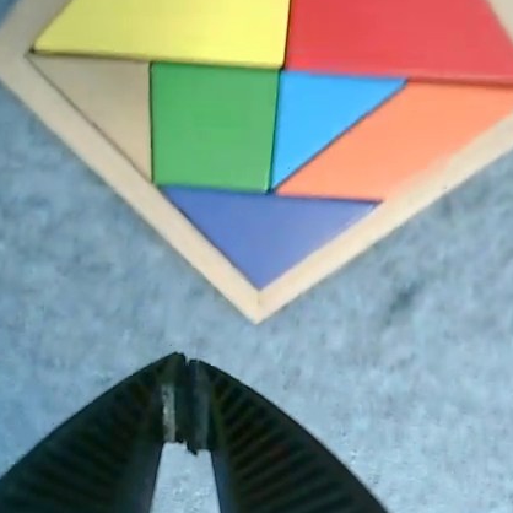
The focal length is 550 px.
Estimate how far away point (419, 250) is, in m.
0.19
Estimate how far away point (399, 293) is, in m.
0.20
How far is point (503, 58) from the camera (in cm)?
14.8
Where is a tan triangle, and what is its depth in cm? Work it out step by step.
Location: (103, 90)
Edges: (88, 119), (145, 63)
Size in pixels = √((145 - 88)² + (119 - 63)²) = 80 px
True size ≈ 2.4 cm
Distance from the camera = focal length · true size / size in pixels = 550 · 2.4 / 80 = 16.5 cm
